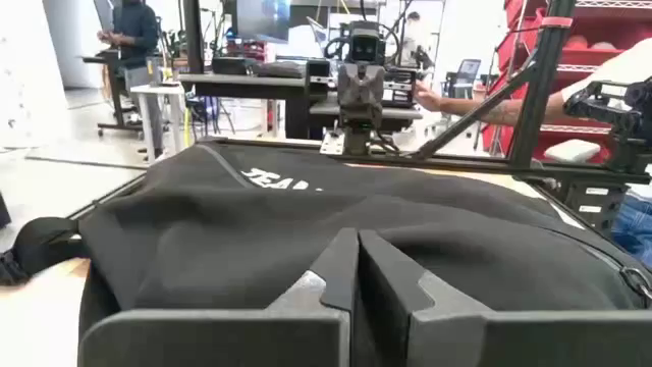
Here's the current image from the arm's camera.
Comparing the spot at pixel (538,93) with the spot at pixel (385,298), the object at greater depth is the spot at pixel (538,93).
Of the spot at pixel (424,166) and the spot at pixel (127,220), the one in front from the camera's view is the spot at pixel (127,220).
Of the spot at pixel (29,92) and the spot at pixel (309,307), the one with the larger depth is the spot at pixel (29,92).
The estimated depth of the spot at pixel (362,42) from the camera is 56.5 centimeters.
As the crow flies, the spot at pixel (309,307) to the spot at pixel (362,42) is 57.7 centimeters.
In the real scene, the spot at pixel (29,92) and the spot at pixel (538,93) are separated by 433.1 centimeters, point to point.
